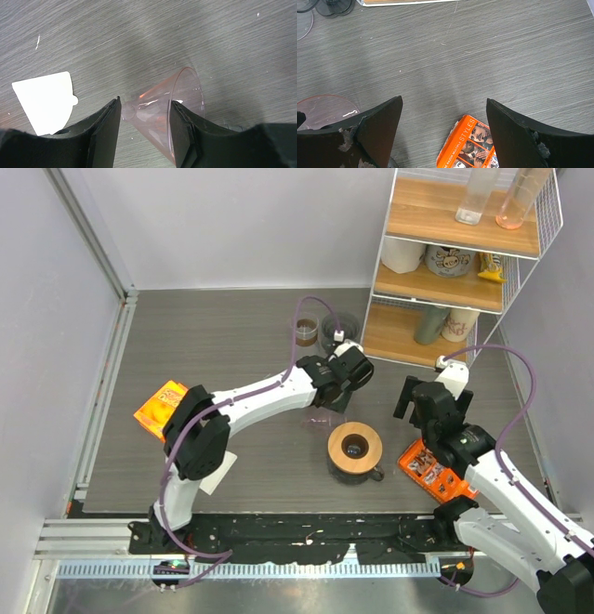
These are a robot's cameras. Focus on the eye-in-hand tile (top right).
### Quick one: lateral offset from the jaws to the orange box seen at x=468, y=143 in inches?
Roughly 1.5 inches right for the orange box seen at x=468, y=143.

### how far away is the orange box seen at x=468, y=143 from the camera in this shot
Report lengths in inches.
9.4 inches or so.

